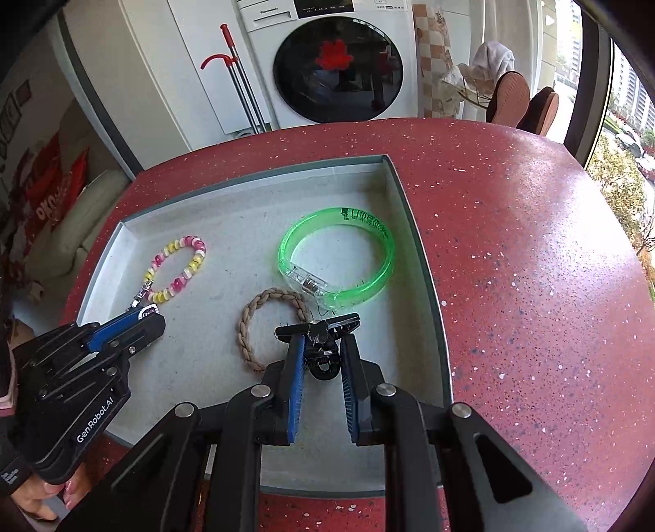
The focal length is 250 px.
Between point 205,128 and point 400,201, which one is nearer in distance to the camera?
point 400,201

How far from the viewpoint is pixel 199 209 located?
21.3 centimetres

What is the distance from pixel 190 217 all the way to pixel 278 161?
117 mm

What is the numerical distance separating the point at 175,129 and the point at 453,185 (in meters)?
0.887

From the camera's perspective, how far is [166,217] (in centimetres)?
21.8

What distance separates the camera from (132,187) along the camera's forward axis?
0.348 m

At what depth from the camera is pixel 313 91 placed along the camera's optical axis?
79.2cm

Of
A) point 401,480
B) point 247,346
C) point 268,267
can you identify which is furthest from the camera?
point 268,267

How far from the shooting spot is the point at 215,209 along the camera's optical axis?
0.214m

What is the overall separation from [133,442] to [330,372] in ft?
0.547

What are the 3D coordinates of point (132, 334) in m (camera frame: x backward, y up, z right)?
(-0.128, -0.036, -0.124)

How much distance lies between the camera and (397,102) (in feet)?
2.669

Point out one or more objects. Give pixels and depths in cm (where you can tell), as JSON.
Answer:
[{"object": "green bangle", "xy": [335, 258]}, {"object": "black hair clip", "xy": [319, 331], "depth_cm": 12.2}, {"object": "red speckled table", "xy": [533, 266], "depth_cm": 13.9}, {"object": "braided ring", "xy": [267, 322]}]

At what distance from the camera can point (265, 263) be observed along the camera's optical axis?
17.9 centimetres

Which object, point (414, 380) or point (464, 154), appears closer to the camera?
point (414, 380)

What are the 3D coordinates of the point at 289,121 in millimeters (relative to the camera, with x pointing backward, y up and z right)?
(-931, 685, -134)

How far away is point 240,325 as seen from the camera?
149mm

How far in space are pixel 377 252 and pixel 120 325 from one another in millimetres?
190
